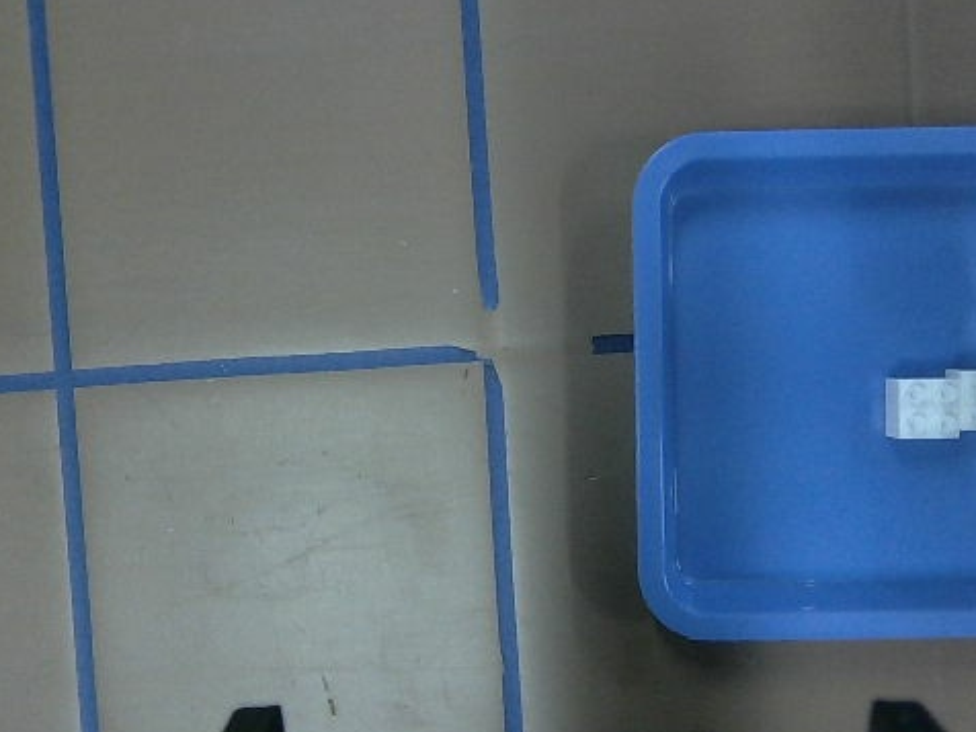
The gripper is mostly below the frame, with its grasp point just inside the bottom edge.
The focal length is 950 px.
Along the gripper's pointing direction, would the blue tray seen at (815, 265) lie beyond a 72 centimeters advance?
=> nope
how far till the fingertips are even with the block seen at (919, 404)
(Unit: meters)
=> 0.349 meters
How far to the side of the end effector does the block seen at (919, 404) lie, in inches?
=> 8.0 inches to the right
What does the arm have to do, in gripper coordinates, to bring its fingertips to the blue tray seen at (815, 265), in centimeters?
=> 15.4 centimeters to the right, 7.5 centimeters up, 37.5 centimeters forward
